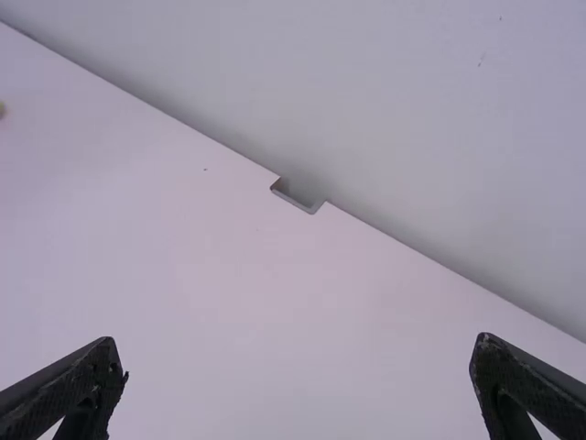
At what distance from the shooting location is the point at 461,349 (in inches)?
13.17

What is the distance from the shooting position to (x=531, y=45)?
0.866ft

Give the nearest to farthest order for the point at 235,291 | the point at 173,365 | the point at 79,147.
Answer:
the point at 173,365, the point at 235,291, the point at 79,147

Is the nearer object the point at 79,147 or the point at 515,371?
the point at 515,371

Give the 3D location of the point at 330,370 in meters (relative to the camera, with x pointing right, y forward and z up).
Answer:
(0.031, 0.304, -0.124)

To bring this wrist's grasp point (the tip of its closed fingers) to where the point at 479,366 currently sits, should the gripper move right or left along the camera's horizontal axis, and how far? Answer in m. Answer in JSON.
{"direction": "right", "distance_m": 0.046}

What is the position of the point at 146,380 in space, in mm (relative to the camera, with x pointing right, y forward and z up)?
(-115, 278, -122)

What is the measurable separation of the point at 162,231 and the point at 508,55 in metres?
0.35

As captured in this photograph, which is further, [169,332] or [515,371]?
[169,332]

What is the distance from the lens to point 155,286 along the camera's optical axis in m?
0.33

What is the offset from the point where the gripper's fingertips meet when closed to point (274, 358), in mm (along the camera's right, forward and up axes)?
(-18, 209, -79)

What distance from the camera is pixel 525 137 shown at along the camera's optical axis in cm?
30.2

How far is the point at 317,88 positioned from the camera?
15.03 inches

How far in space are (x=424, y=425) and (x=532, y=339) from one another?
0.512 feet

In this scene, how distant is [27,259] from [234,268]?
190 mm

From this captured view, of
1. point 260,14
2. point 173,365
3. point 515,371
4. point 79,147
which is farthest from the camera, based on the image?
point 79,147

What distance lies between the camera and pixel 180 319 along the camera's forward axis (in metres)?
0.31

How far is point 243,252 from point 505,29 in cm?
29.4

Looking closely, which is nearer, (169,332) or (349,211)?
(169,332)

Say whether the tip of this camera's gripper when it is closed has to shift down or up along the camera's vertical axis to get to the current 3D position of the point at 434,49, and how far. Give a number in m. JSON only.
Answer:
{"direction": "up", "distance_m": 0.182}

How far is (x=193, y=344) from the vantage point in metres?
0.30

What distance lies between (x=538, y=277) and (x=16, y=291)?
49.8 centimetres

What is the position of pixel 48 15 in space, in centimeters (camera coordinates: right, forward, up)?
(-38.8, 56.3, 33.0)

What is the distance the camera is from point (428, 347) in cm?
33.1

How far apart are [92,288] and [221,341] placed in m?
0.13

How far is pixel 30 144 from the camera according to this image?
0.43 meters

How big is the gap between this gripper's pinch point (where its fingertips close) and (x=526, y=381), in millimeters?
52
